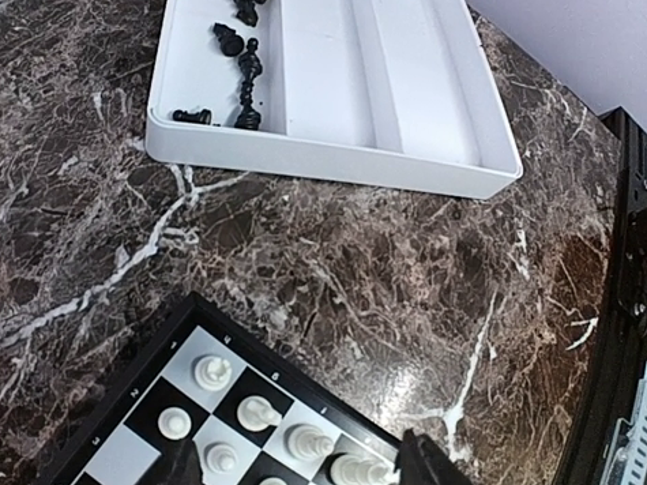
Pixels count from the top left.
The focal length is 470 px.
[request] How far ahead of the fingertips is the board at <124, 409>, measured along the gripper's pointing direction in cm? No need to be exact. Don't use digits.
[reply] Eight centimetres.
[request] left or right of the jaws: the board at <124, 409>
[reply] Left.
